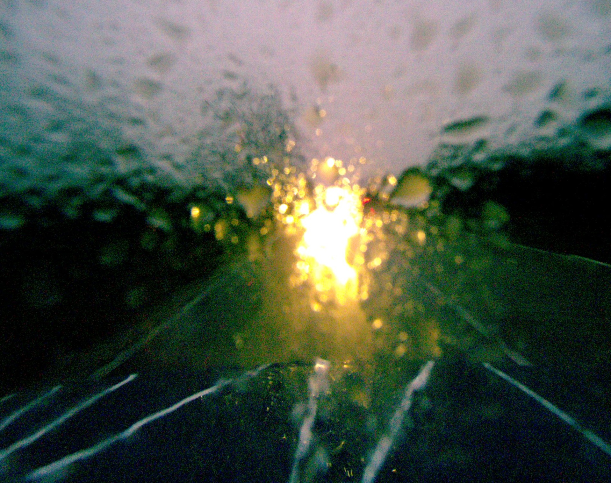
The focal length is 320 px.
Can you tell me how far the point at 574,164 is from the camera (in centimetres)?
1232

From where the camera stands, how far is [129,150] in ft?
31.5

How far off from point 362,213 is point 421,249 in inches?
810

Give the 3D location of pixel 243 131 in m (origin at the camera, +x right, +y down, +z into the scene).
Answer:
(-4.95, -8.79, 24.89)

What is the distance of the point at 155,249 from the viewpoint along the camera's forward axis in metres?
13.1

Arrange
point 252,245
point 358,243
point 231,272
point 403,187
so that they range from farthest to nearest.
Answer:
point 403,187
point 252,245
point 358,243
point 231,272

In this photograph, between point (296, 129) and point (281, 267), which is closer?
point (281, 267)

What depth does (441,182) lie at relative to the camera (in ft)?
95.3

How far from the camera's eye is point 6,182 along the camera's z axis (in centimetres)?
770

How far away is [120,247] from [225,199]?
33.2 ft

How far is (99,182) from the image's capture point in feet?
34.2

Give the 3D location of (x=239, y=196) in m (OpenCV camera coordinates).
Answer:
(-4.91, -3.46, 24.07)

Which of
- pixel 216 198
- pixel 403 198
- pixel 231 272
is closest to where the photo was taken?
pixel 231 272

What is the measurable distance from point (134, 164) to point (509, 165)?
2006 centimetres

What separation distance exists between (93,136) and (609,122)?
18.7 m

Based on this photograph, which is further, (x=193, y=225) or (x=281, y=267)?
(x=193, y=225)

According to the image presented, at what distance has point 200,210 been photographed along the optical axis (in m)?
14.5

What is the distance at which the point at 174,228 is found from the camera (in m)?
12.2

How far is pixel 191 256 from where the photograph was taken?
11937 mm

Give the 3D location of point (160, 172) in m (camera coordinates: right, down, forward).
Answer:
(-4.76, -2.31, 10.61)

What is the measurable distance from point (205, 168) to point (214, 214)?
112 inches

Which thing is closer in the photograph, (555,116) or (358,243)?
(358,243)

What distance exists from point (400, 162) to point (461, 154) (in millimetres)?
31815
